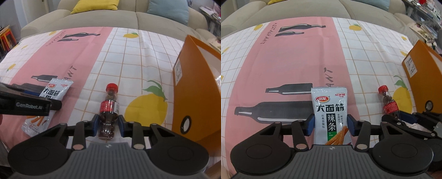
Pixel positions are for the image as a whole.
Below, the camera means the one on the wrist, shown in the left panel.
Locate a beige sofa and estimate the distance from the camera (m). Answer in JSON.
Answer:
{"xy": [110, 17], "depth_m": 0.536}

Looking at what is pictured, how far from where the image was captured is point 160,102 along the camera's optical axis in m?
0.183

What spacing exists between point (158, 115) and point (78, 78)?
0.181m

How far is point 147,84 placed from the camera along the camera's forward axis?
211 mm

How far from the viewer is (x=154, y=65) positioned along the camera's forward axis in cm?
24.7

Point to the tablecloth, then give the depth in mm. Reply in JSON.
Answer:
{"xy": [124, 62], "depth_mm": 255}

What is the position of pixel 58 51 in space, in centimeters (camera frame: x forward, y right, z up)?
(30.7, -17.3, 14.6)

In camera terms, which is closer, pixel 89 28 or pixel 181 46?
pixel 181 46

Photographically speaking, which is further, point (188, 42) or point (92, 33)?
point (92, 33)

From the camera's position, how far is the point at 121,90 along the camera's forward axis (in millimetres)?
203

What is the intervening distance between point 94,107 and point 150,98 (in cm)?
10.8

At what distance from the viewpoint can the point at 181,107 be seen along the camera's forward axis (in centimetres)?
14.1

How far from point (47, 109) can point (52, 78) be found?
12.9 centimetres

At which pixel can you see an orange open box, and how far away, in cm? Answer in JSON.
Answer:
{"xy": [196, 96], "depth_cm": 10.4}

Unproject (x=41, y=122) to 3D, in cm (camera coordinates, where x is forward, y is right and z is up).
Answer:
(15.4, -12.3, -5.3)

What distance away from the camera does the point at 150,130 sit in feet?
0.270

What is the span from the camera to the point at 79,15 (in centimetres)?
61.8

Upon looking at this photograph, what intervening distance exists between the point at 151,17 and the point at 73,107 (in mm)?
860

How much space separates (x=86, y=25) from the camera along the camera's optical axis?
18.62 inches

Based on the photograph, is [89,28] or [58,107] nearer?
[58,107]
